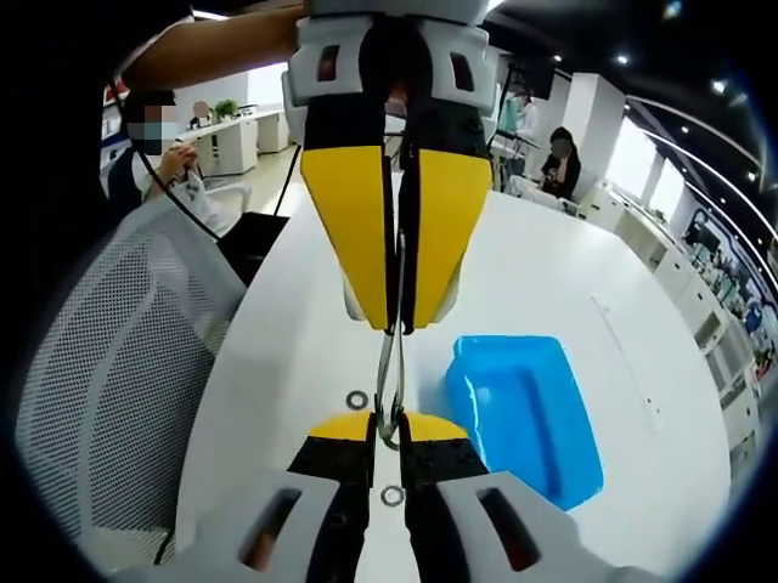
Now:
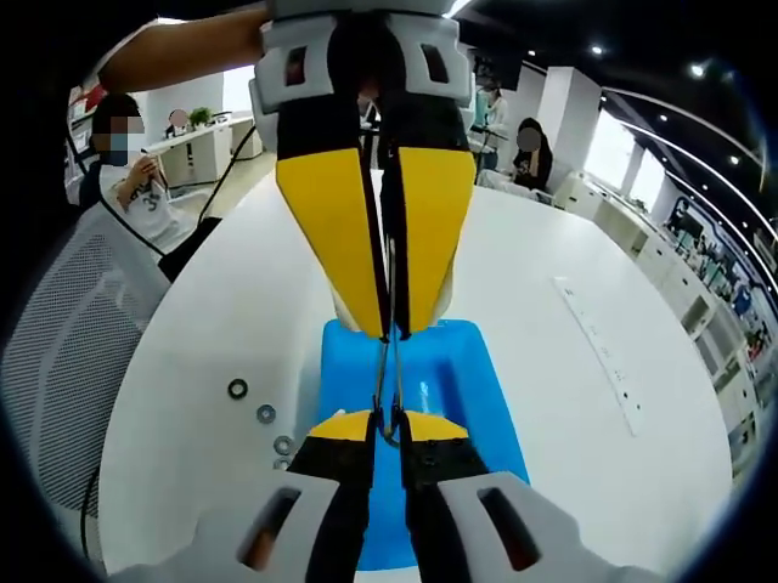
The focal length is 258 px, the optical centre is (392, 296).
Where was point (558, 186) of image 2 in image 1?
[583, 195]
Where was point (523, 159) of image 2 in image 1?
[551, 167]
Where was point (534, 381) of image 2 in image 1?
[585, 386]
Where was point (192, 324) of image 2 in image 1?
[285, 334]
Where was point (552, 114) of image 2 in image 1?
[577, 121]
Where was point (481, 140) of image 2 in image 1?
[513, 147]
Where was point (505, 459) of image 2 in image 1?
[581, 443]
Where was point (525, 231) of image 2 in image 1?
[567, 249]
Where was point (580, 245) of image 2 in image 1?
[612, 263]
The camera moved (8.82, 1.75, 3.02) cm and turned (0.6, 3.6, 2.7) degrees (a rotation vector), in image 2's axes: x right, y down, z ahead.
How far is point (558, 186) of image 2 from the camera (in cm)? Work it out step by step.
In image 1: (583, 195)
Lens distortion: too large to triangulate
Depth by eye ≈ 178.6 cm
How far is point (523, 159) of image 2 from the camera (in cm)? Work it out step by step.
In image 1: (551, 167)
Lens distortion: too large to triangulate
Depth by eye ≈ 183.7 cm
